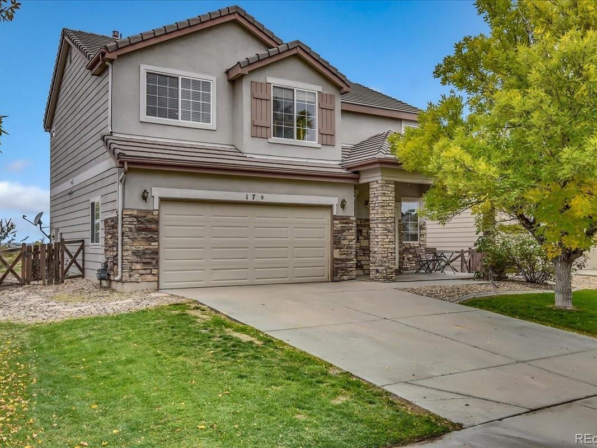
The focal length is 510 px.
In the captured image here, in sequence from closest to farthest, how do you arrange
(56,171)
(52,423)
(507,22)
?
(52,423) → (507,22) → (56,171)

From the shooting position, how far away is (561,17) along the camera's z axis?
9352 millimetres

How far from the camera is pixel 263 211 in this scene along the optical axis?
13497 mm

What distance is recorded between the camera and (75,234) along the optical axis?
1653 centimetres

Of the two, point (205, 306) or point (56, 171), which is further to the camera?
point (56, 171)

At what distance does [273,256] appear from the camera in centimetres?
1360

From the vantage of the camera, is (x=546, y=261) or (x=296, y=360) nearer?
(x=296, y=360)

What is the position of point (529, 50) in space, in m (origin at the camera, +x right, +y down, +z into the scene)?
(4.03, -3.03, 8.74)

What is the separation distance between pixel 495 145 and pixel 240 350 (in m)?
6.08

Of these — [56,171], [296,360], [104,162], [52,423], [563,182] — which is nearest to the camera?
[52,423]

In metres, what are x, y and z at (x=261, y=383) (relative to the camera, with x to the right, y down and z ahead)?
(-0.40, 1.73, 5.51)

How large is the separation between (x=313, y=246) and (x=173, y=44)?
6.64 metres

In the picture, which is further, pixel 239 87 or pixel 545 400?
pixel 239 87

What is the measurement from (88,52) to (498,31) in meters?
11.1

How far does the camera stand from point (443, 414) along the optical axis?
4899mm

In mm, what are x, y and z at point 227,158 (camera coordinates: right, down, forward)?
(-1834, -1684, 13116)

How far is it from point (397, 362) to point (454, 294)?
6043 millimetres

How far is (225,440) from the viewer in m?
4.17

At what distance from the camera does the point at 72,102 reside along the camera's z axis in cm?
1707

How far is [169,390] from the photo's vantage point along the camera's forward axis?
532 cm

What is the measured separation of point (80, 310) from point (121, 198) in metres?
2.74

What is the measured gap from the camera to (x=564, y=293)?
1042cm

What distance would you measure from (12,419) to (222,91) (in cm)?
1078
